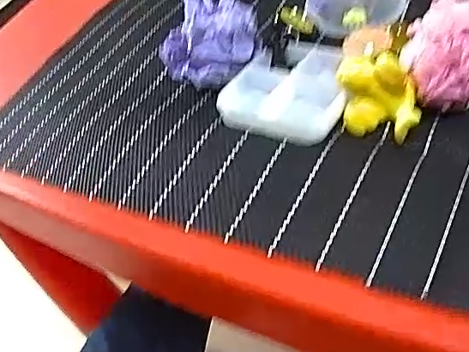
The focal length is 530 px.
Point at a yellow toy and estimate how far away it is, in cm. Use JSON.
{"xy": [380, 87], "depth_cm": 21.7}
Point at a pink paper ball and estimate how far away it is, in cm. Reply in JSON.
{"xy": [447, 56], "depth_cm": 20.7}
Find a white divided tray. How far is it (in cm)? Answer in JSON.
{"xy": [299, 102], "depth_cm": 23.4}
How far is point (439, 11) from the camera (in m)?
0.254
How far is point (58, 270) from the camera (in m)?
0.498
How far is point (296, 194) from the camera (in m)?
0.215
